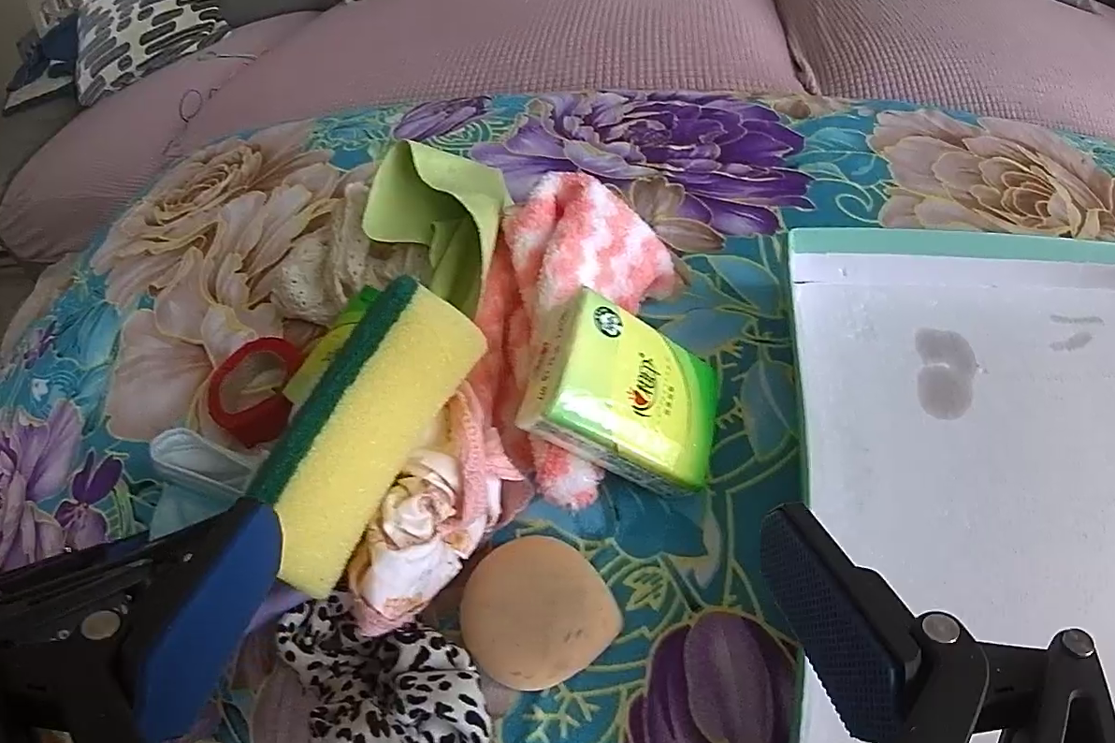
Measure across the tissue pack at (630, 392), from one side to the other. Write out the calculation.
Physical size ≈ 4.8 cm
Edges: (597, 463), (660, 333)
Size in pixels = √((660 - 597)² + (463 - 333)²) = 144 px
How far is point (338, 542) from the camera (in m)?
0.135
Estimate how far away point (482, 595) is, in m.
0.169
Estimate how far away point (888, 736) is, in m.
0.053
